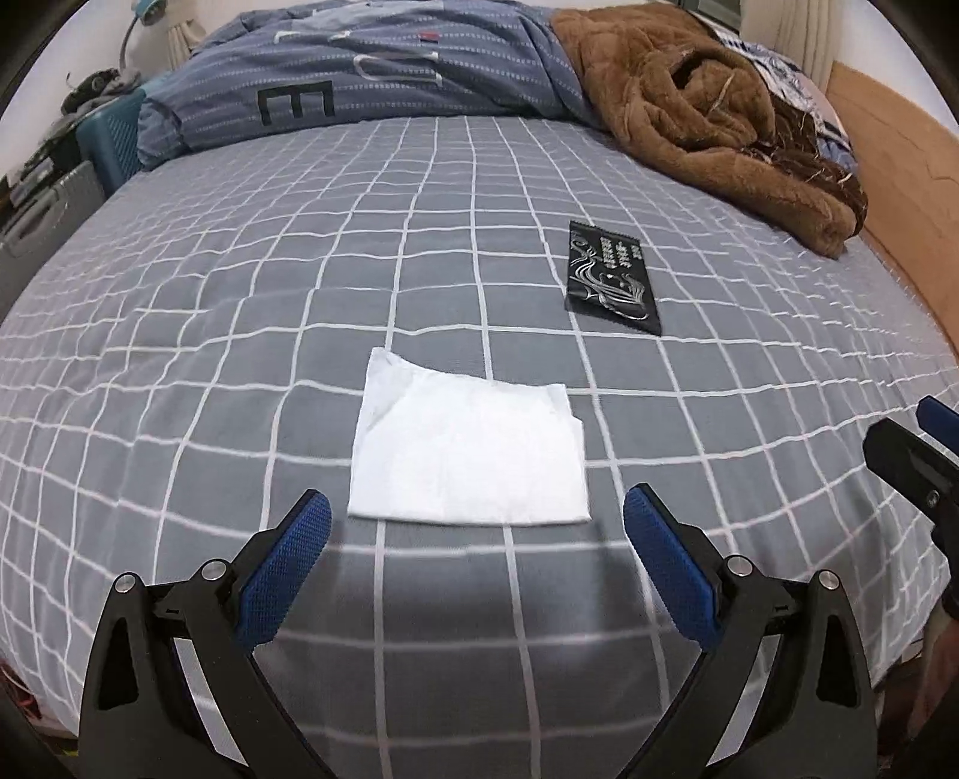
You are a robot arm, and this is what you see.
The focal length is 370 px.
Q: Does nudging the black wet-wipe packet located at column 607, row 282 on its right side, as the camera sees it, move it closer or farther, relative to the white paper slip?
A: Closer.
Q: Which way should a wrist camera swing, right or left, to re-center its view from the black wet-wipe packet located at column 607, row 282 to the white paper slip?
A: Left.
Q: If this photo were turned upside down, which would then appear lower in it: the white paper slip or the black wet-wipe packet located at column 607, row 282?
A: The black wet-wipe packet.
